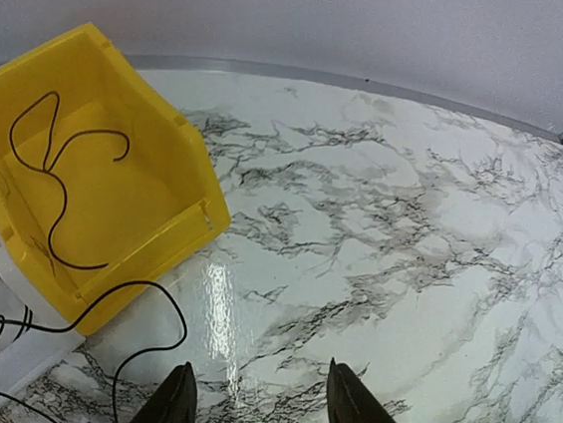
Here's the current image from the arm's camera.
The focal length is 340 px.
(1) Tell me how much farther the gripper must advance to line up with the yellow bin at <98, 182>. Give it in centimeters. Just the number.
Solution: 16.0
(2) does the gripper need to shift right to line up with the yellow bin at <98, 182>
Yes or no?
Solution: No.
